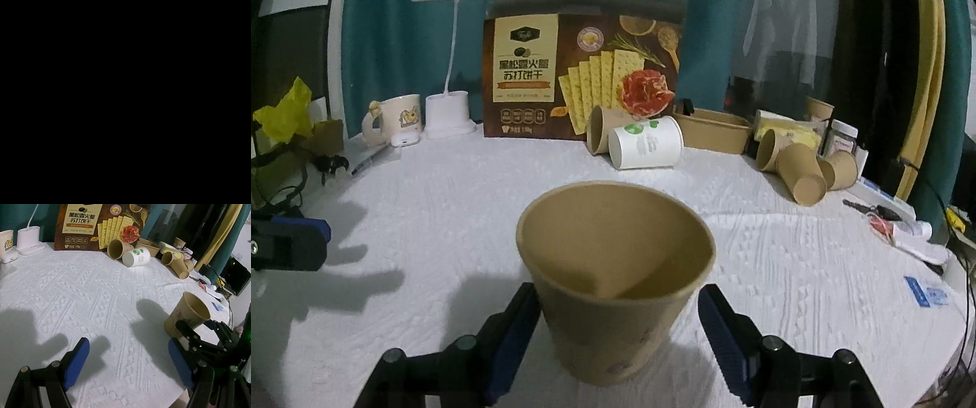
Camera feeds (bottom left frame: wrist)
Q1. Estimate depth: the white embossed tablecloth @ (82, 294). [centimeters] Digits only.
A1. 24.0

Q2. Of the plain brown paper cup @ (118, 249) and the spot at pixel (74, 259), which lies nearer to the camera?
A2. spot at pixel (74, 259)

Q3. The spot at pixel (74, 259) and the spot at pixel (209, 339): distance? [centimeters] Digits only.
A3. 46.4

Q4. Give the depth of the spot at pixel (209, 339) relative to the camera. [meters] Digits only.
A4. 0.277

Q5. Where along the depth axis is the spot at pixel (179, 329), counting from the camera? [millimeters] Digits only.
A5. 198

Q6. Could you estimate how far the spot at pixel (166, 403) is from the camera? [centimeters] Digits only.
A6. 13.6

